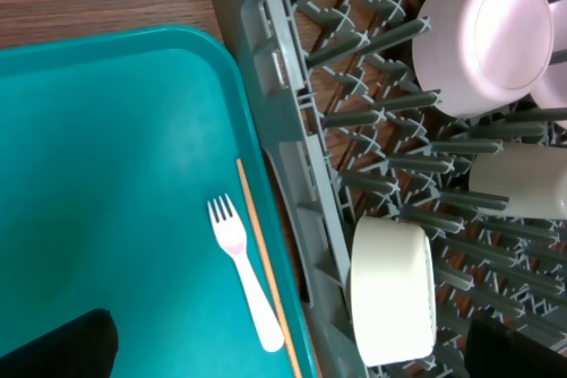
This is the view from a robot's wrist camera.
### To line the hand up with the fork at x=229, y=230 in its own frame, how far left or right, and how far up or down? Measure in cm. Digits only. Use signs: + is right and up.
(-5.4, -9.1)

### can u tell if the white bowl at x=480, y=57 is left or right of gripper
right

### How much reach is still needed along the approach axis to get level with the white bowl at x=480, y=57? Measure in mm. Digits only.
219

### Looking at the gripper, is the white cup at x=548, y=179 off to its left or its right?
right

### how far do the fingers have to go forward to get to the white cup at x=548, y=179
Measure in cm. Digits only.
20.3

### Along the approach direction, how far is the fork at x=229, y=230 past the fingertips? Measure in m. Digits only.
0.201

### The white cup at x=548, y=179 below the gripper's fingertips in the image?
no

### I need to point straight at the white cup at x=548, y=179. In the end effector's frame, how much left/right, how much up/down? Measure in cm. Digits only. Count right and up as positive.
(20.8, -4.4)

